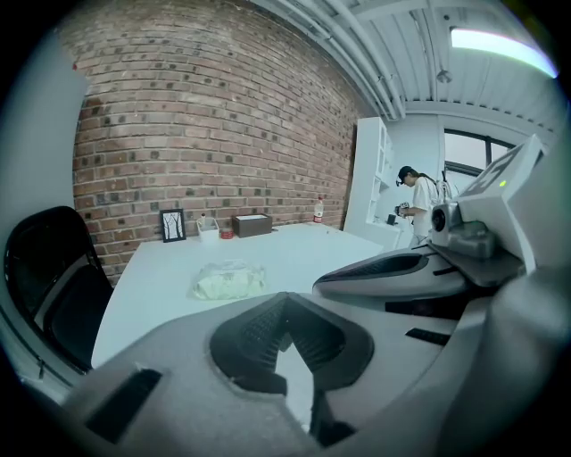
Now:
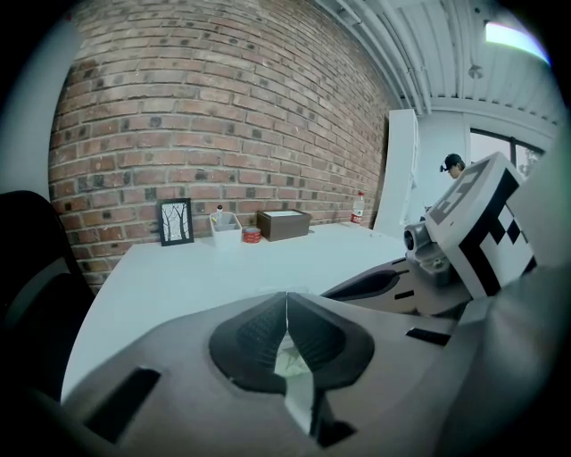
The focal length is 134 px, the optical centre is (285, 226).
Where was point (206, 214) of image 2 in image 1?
[194, 219]
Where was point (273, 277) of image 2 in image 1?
[236, 258]
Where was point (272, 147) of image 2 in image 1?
[242, 168]
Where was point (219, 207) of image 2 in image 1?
[203, 214]
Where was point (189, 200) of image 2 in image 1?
[182, 210]
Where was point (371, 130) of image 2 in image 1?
[337, 140]
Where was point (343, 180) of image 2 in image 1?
[307, 187]
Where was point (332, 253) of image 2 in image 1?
[284, 245]
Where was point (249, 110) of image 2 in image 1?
[222, 141]
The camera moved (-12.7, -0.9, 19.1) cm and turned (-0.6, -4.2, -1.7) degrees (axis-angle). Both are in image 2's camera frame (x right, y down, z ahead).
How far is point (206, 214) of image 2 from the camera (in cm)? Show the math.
Match in image 1: (194, 219)
Lens distortion: too large to triangulate
Estimated depth ~ 44.7 cm
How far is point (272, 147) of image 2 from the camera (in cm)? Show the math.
Match in image 1: (242, 168)
Lens distortion: too large to triangulate
Estimated depth ~ 50.8 cm
